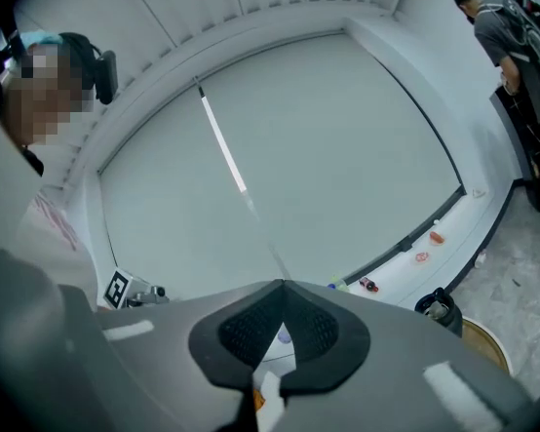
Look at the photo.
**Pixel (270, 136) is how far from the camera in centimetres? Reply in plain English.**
Its depth is about 93.1 cm.

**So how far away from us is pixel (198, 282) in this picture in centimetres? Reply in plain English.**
I'd estimate 100.1 cm.

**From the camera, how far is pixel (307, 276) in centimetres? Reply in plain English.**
Estimated at 87.1 cm.

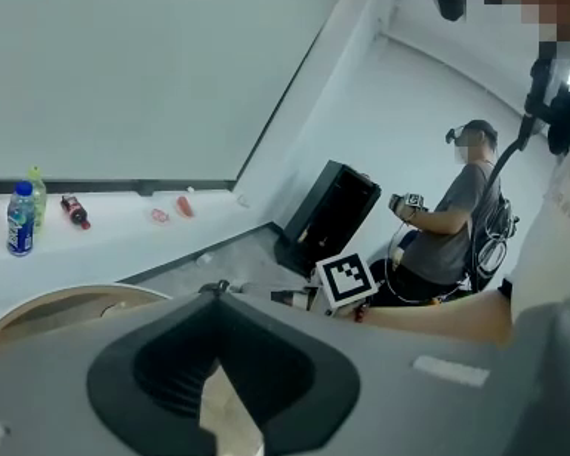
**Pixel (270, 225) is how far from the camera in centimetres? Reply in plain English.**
Its depth is about 274.6 cm.

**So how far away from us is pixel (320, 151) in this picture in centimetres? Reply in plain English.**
I'd estimate 257.3 cm.

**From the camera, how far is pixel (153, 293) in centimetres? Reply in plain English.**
Estimated at 50.4 cm.

